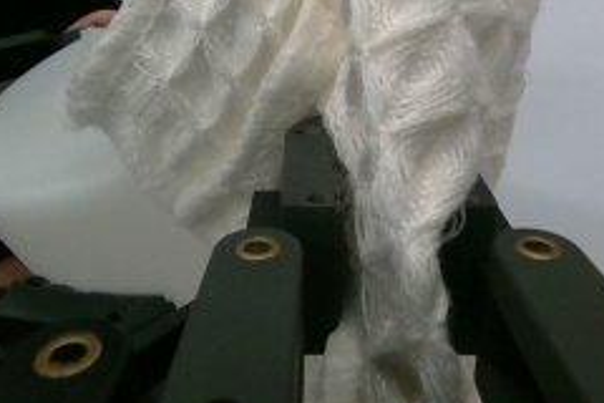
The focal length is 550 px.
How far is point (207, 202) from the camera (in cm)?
10.6
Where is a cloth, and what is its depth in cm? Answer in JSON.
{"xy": [356, 46], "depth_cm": 8.1}
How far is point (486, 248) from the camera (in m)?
0.079
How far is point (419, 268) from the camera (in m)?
0.074
